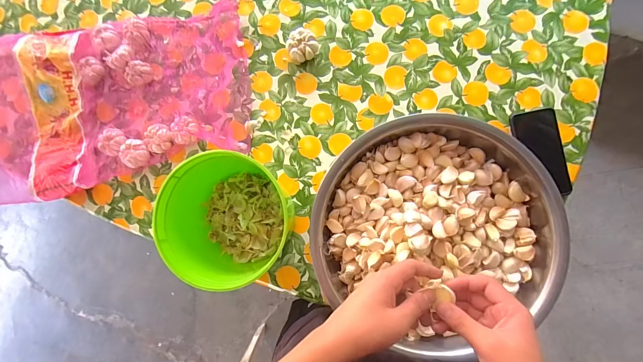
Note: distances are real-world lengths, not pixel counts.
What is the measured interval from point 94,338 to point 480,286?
5.349 ft

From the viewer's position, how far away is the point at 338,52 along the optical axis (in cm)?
65.5

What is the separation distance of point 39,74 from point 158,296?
993 mm

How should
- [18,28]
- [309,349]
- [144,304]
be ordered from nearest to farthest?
1. [309,349]
2. [18,28]
3. [144,304]

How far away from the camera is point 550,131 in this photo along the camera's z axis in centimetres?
59.2

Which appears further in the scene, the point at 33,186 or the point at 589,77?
the point at 33,186

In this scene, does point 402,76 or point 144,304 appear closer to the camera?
point 402,76

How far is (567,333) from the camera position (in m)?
1.183

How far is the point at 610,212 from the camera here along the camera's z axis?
1.214 meters

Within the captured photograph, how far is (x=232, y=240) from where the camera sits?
0.608 meters

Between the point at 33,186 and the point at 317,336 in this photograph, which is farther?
the point at 33,186

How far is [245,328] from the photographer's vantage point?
4.424ft

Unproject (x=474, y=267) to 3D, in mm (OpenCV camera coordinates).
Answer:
(239, 135, 498)

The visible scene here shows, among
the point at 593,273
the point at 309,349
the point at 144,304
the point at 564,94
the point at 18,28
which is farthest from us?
the point at 144,304

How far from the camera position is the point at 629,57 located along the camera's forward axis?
116.7 centimetres

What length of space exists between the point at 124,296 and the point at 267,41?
128.2 cm

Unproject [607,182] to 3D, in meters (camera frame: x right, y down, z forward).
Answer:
(1.088, 0.005, 1.210)

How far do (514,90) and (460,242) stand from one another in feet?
1.065

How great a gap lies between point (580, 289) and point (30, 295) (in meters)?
2.267

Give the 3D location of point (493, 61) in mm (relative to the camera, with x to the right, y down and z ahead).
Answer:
(333, -231, 616)

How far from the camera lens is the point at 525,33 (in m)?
0.613

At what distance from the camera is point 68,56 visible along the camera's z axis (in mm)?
658

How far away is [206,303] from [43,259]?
2.693 feet
